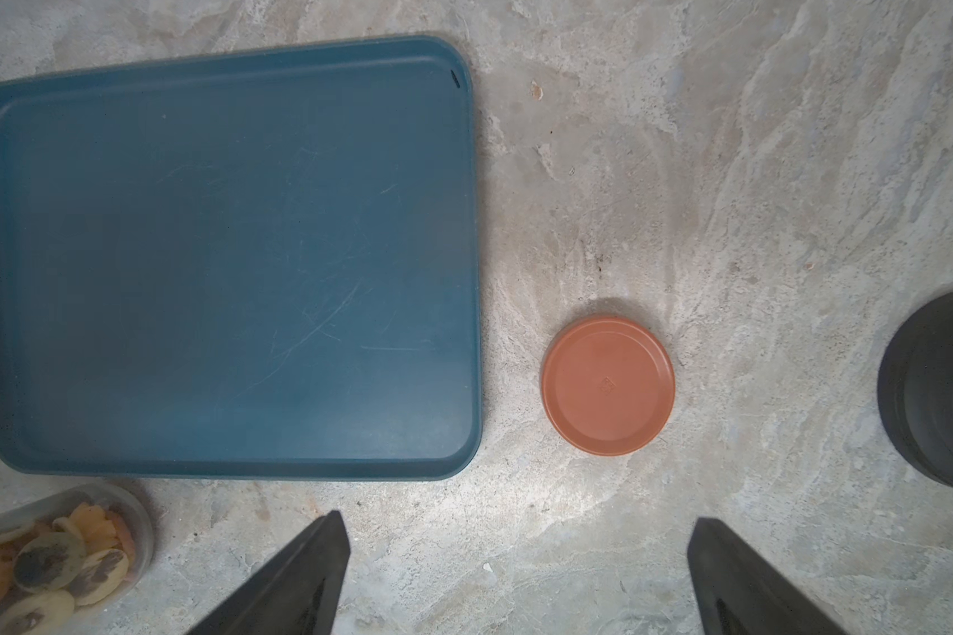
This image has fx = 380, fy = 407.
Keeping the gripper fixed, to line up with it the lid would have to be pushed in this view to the left.
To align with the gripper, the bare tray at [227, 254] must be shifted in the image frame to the right.
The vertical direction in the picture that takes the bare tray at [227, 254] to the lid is down.
